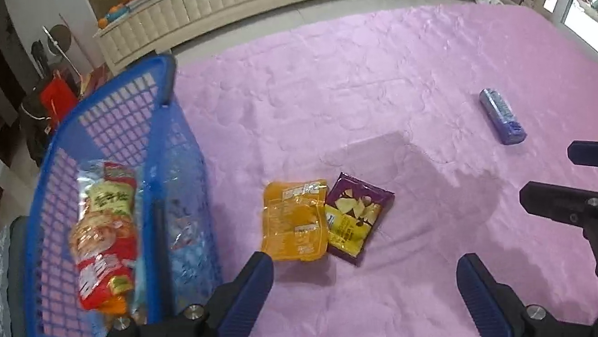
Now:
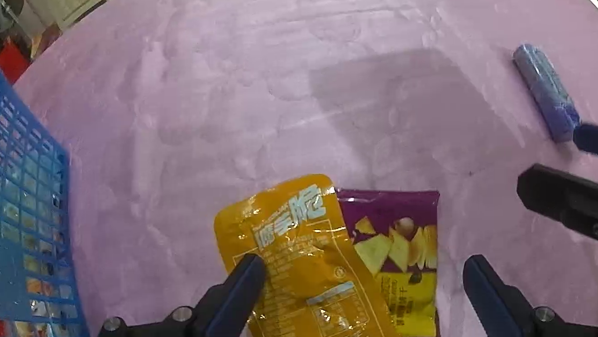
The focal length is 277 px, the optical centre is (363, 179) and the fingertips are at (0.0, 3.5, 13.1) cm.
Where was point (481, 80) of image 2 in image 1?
[455, 116]
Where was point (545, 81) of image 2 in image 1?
[497, 109]
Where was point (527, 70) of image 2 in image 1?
[487, 104]
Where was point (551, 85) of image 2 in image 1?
[500, 111]
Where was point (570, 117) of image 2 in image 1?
[512, 128]
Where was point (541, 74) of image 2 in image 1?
[495, 105]
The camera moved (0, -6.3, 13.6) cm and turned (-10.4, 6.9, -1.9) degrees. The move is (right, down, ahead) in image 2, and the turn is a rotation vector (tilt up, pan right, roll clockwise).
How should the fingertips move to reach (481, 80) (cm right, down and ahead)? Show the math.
In image 1: (455, 116)
Lens distortion: large, but it has little effect on this depth
Corrected for the turn = (455, 116) rotated by (10.4, -6.9, 1.9) degrees = (426, 66)
Shift in x = 426 - 481 = -55 px
Pixels from centre = 426 - 363 = 63 px
Depth = (focal length * move right - pixels from centre * move ahead) / shift = (277 * 0 - 63 * 13.6) / (-55) = (0 - 856.8) / (-55) = -856.8 / (-55) = 15.6 cm
Right of the camera: about 7.5 cm
Down from the camera: about -6.3 cm
Offset = (right, down, depth) - fingertips = (7.5, -6.3, 15.6) - (0.0, 3.5, 13.1) = (7.5, -9.8, 2.5) cm
Between the fingers? no
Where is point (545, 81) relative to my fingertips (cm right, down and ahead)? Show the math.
In image 1: (497, 109)
Lens distortion: too large to triangulate
Depth by eye: about 14.6 cm
Right of the camera: about 12.0 cm
Down from the camera: about -6.5 cm
Offset = (right, down, depth) - fingertips = (12.0, -6.5, 14.6) - (0.0, 3.5, 13.1) = (12.0, -10.0, 1.5) cm
Between the fingers? no
